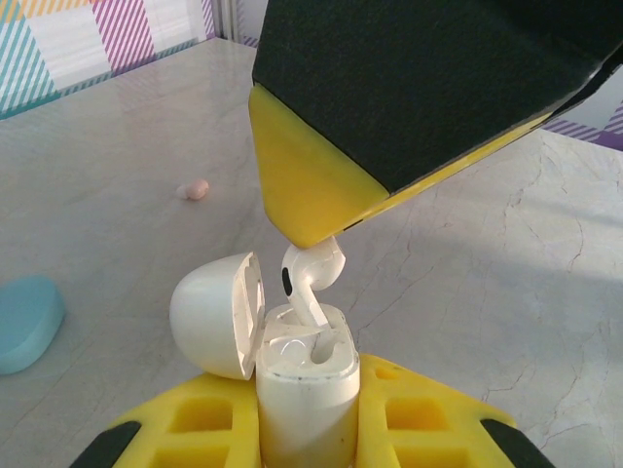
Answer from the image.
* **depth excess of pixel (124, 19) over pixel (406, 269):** 24.6 cm.
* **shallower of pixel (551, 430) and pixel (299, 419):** Pixel (299, 419).
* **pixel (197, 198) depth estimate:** 34.3 cm.
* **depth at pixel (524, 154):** 44.3 cm.
